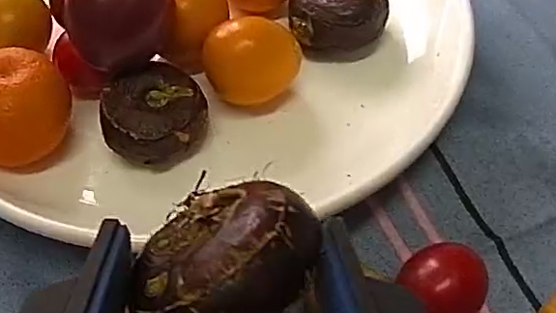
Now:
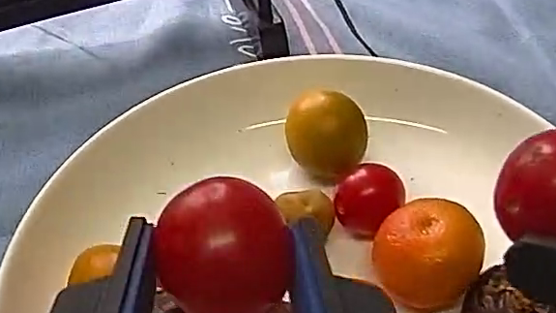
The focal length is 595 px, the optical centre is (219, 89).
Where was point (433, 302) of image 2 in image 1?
[265, 4]
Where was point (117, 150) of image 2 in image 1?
out of view
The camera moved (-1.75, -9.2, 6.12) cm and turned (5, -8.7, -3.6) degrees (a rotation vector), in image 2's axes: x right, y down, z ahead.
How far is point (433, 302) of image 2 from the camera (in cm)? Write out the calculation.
Same point in image 1: (265, 4)
Lens distortion: too large to triangulate
Depth ~ 19.9 cm
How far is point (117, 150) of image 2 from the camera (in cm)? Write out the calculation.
Same point in image 1: out of view, so can't triangulate
Depth ~ 26.4 cm
